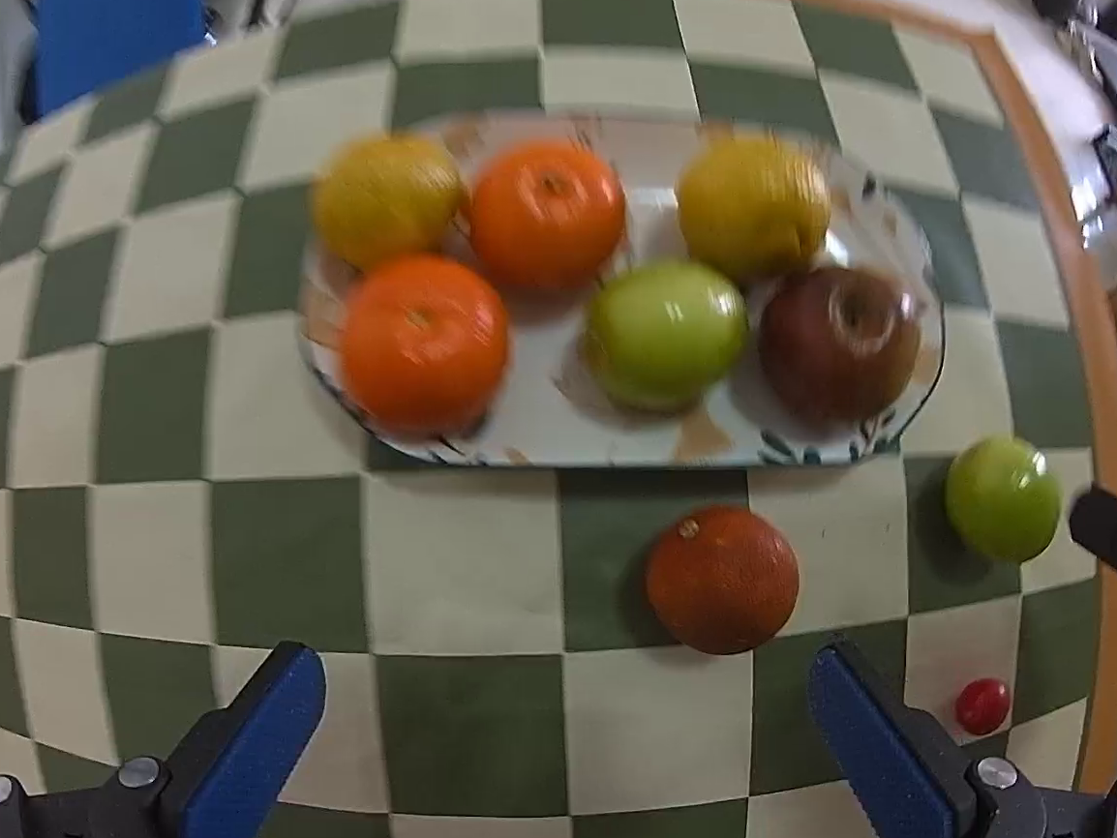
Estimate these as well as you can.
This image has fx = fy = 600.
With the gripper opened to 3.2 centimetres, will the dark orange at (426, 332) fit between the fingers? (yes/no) no
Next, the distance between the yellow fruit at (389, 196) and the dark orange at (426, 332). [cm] The distance is about 5.3 centimetres.
